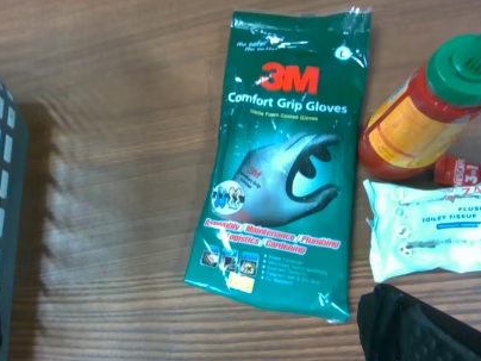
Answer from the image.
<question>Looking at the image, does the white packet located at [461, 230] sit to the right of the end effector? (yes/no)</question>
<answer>yes</answer>
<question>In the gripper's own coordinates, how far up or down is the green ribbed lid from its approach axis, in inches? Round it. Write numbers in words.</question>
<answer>up one inch</answer>
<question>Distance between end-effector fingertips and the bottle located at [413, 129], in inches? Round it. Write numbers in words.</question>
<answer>nine inches</answer>
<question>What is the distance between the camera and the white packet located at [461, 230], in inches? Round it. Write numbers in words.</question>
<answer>twelve inches</answer>
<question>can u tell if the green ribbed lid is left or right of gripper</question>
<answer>right</answer>
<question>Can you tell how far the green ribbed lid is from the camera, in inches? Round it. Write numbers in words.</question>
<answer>eight inches</answer>
